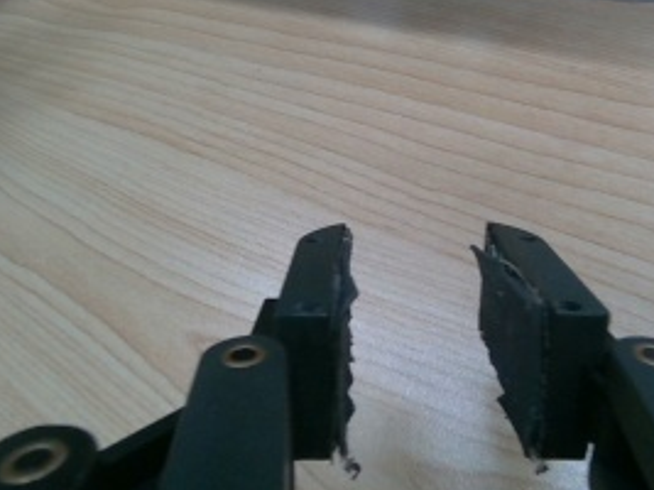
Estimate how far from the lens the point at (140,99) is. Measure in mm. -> The depth is 237 millimetres.
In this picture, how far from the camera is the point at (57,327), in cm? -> Maybe 17.6 centimetres.
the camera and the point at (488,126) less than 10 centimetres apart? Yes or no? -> no
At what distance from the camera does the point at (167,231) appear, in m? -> The point at (167,231) sits about 0.187 metres away.
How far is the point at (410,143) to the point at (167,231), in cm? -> approx 8.8 centimetres
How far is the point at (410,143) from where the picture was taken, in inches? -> 7.1 inches from the camera.
